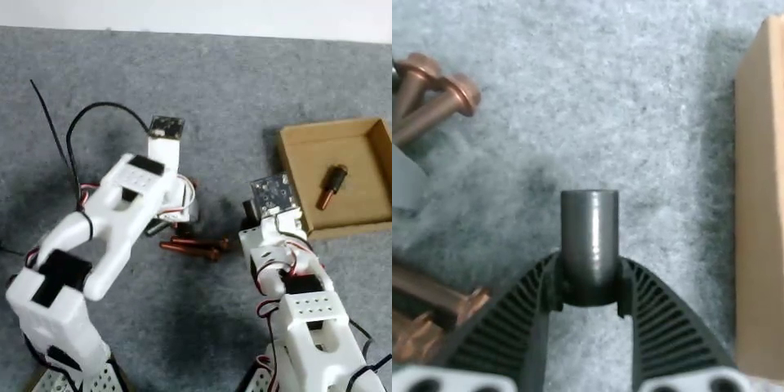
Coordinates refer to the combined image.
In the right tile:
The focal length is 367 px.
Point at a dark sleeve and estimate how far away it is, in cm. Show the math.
Pixel: (589, 237)
Edges: (589, 190), (589, 306)
Apparent size = 306 − 190 = 116 px
Real size ≈ 3.7 cm
Depth = focal length × real size ÷ apparent size = 367 × 3.7 ÷ 116 = 11.7 cm
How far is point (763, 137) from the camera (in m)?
0.155
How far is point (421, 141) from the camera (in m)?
0.162
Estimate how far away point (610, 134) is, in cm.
17.7
